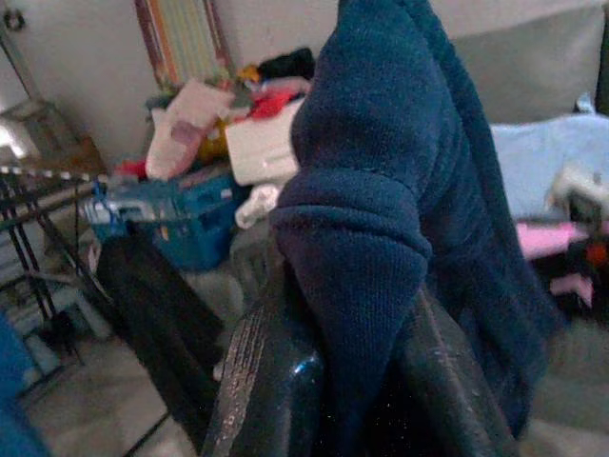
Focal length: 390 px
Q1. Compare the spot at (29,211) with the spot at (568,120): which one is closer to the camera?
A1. The spot at (29,211)

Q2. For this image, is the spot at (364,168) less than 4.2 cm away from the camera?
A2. No

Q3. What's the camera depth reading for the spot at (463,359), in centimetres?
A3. 5.7 cm

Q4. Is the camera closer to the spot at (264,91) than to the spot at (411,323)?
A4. No

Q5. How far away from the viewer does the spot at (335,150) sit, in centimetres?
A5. 7.6 cm

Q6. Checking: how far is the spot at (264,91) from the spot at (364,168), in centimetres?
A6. 118.0 cm

